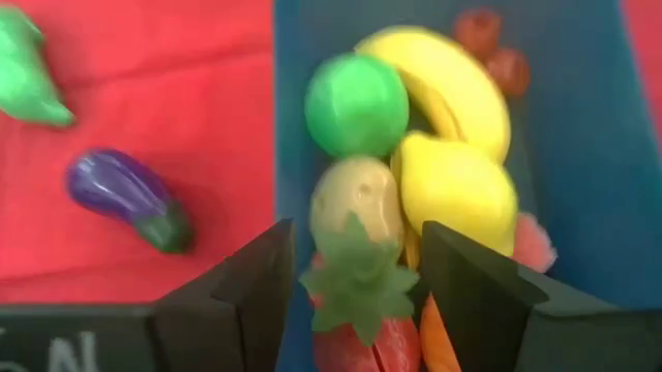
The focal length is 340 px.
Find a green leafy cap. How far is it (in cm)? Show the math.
Location: (361, 309)
Edges: (310, 268), (410, 289)
Size in the image = sqrt((410 - 310)**2 + (289 - 268)**2) = 102 px
Real size ~ 3.6 cm
Depth = focal length * real size / size in the image = 340 * 3.6 / 102 = 12.0 cm
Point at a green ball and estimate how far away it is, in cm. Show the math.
Location: (356, 105)
Edges: (304, 106), (409, 106)
Size in the image = 409 - 304 = 105 px
Real size ~ 4.8 cm
Depth = focal length * real size / size in the image = 340 * 4.8 / 105 = 15.5 cm
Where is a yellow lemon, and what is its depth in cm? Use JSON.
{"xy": [454, 186], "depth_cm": 13.2}
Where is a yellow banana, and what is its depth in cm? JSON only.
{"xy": [454, 84], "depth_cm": 15.2}
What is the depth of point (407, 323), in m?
0.129
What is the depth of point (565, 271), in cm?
14.6
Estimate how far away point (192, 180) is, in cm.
19.3
